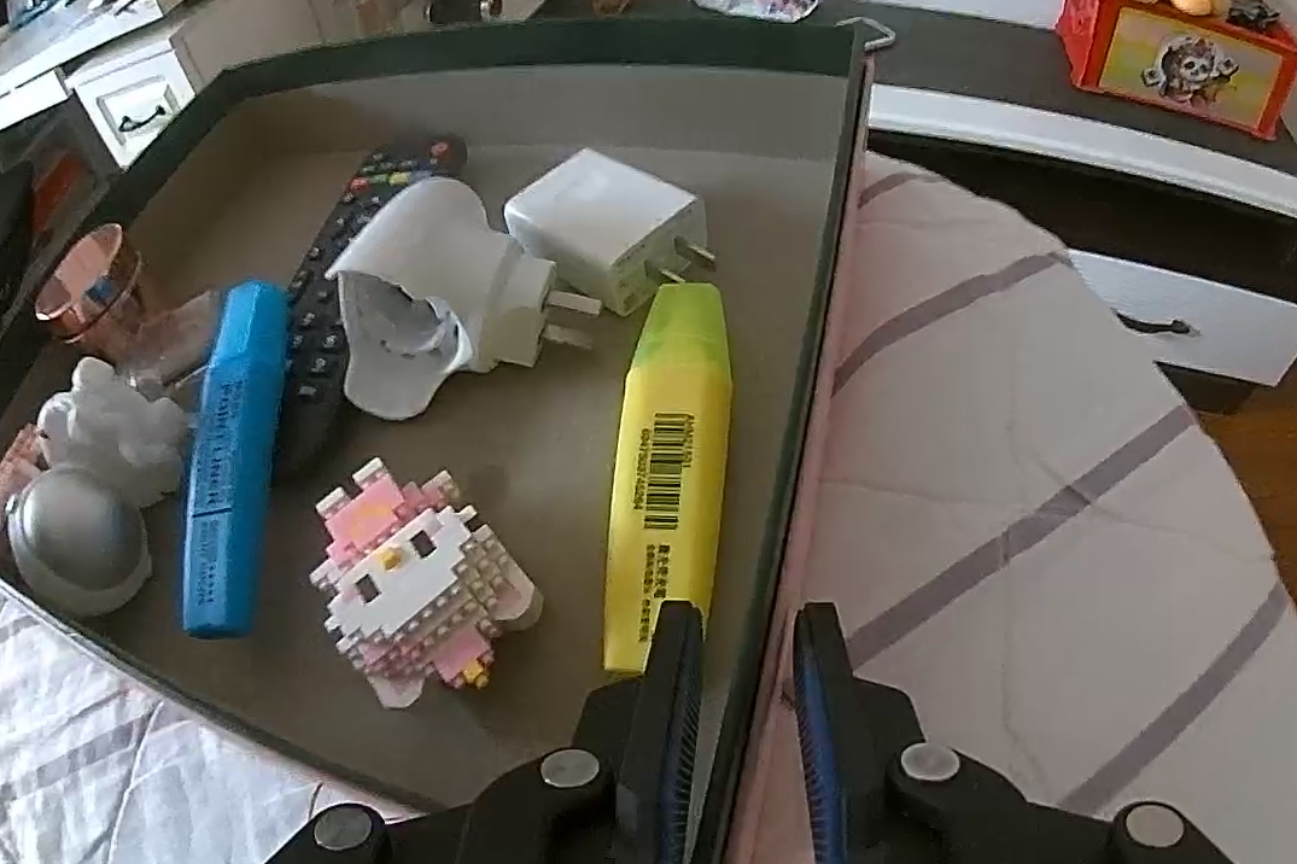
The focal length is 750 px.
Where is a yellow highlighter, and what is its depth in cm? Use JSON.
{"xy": [672, 449], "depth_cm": 16.9}
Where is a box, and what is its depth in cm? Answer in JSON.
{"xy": [1209, 68], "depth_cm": 75.3}
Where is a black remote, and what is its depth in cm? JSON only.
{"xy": [317, 340], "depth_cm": 19.1}
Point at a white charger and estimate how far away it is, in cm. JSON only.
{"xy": [619, 232], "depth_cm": 20.0}
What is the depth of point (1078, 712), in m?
0.14
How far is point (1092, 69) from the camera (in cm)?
81.7
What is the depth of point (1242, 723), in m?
0.14
